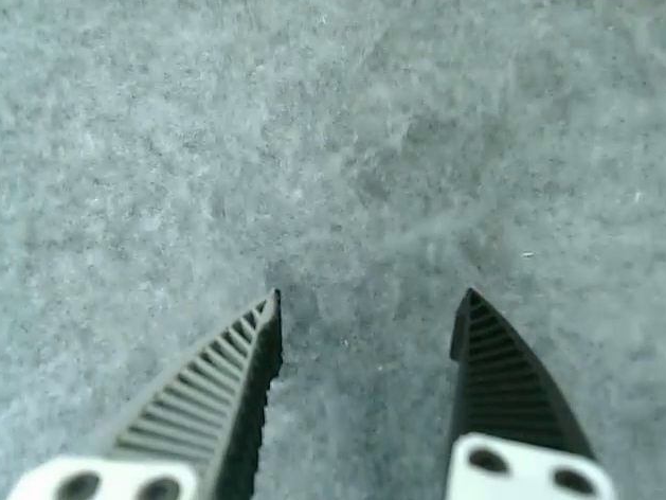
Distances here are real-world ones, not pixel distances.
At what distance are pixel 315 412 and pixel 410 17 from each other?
0.154m

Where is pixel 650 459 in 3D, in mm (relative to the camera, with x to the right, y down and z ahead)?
(94, 62, 141)

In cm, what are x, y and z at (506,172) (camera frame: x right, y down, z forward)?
(6.1, -2.8, 17.0)

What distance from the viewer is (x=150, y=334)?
156mm

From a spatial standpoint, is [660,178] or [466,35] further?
[466,35]

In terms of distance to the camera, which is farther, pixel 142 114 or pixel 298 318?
pixel 142 114

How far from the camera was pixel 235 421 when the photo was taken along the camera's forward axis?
3.49 inches

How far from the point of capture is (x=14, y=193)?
0.568ft

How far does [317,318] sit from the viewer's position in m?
0.156

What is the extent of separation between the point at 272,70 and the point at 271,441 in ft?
0.439

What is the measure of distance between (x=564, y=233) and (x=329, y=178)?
82 mm

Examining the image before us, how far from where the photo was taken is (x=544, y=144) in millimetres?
172

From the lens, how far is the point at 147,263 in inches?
6.43

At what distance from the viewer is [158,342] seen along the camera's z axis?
0.155 meters

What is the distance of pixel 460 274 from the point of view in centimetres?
15.9

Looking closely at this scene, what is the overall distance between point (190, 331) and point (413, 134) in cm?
10.4

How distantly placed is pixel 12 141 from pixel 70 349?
0.085 m

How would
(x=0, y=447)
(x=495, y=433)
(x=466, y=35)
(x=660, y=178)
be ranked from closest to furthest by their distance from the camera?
(x=495, y=433) → (x=0, y=447) → (x=660, y=178) → (x=466, y=35)

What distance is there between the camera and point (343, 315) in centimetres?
15.6

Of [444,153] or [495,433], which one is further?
[444,153]

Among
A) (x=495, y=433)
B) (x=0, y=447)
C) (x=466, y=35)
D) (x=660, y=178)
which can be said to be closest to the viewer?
(x=495, y=433)

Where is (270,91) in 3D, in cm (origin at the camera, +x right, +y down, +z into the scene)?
(-2.4, -6.0, 18.3)

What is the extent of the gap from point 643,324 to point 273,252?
121 millimetres
